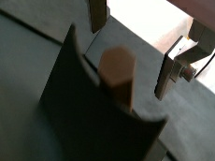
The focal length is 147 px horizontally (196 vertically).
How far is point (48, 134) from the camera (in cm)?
13.6
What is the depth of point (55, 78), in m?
0.15
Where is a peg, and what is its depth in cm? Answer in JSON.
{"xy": [120, 73], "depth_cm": 11.6}
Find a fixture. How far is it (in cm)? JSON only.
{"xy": [89, 117], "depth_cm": 12.5}
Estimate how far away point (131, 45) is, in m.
0.49
